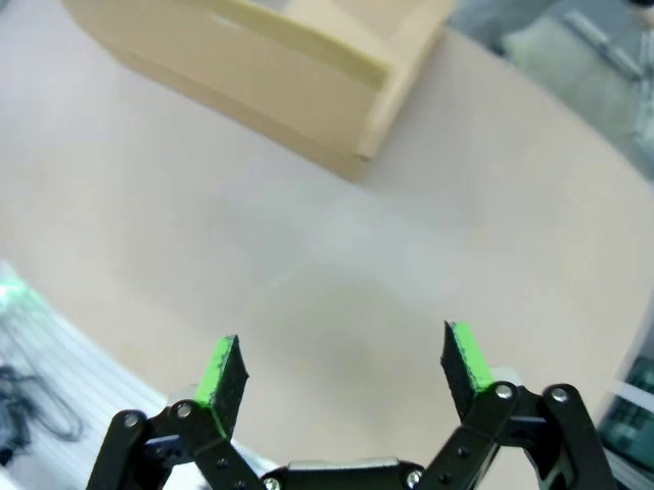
Input: Please report the distance between the lens and the point at (x=304, y=320). Give it in centimetres.
Output: 40.3 centimetres
Input: Where along the depth axis is the point at (x=168, y=330), counting from the camera in centimetres?
Output: 40.8 centimetres
Input: Which lies at a shorter distance from the camera: the point at (x=486, y=121) or the point at (x=229, y=18)?
Output: the point at (x=229, y=18)
